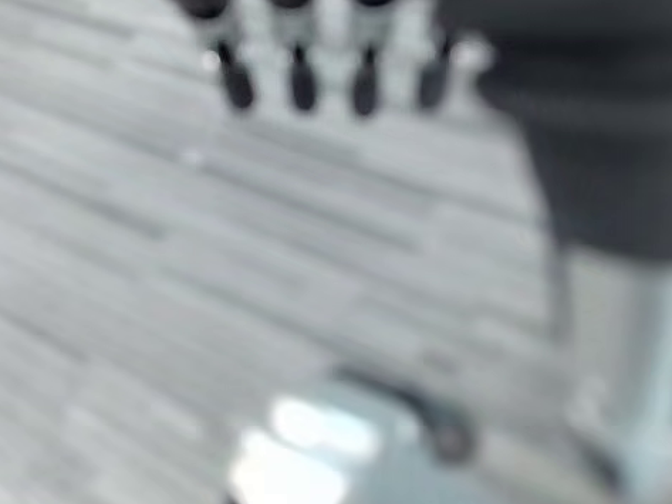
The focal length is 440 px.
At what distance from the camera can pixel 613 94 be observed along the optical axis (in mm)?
81

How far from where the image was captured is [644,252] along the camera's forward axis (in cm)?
10.1

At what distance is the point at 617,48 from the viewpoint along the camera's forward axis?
7.7 cm

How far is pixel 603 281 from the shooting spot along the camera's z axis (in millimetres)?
112

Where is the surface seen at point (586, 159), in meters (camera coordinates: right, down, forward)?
(0.053, -0.020, 0.093)

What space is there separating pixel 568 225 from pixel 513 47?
0.045 meters

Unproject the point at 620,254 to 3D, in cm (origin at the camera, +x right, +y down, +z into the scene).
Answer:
(6.7, 0.1, 10.5)

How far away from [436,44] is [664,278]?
10.1cm

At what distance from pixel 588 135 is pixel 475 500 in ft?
0.504

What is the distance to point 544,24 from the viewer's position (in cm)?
8.1

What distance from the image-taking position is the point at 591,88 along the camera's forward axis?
3.23 inches

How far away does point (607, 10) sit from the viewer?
7.3 centimetres

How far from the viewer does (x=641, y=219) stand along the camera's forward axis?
0.097m

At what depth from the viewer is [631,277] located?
10.7 centimetres

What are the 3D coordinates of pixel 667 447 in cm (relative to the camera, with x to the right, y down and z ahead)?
(10.2, 6.0, 13.6)

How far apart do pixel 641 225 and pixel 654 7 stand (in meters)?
0.046
